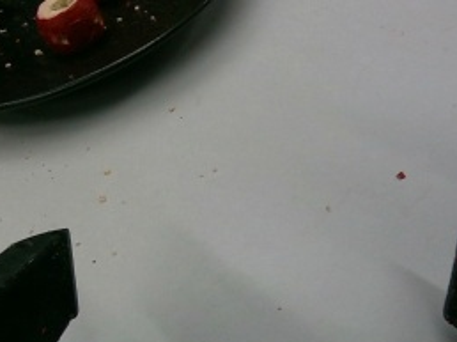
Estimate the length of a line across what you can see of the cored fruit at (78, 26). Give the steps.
Physical span ≈ 2.9 cm
Opposite edges: (38, 26), (103, 26)
Span in pixels = 103 − 38 = 65 px
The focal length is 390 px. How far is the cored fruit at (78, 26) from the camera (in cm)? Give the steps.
Distance = focal length × physical span ÷ span in pixels = 390 × 2.9 ÷ 65 = 17.4 cm
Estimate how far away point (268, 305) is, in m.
0.112
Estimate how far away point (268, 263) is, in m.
0.119
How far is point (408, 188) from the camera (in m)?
0.123
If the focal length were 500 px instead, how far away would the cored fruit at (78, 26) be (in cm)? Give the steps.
Distance = focal length × physical span ÷ span in pixels = 500 × 2.9 ÷ 65 = 22.3 cm
